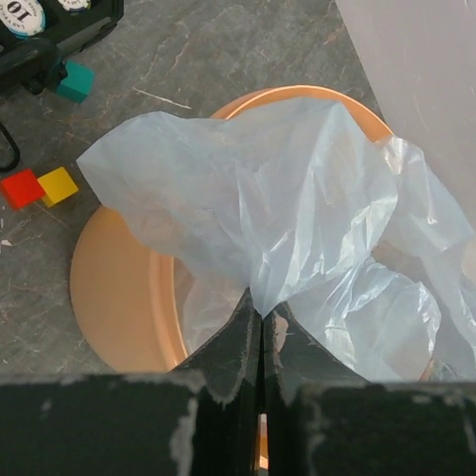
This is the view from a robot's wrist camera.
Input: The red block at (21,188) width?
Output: About 2.8 cm
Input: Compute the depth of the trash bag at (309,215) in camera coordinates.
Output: About 15.0 cm
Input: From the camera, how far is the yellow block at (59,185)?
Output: About 37.4 cm
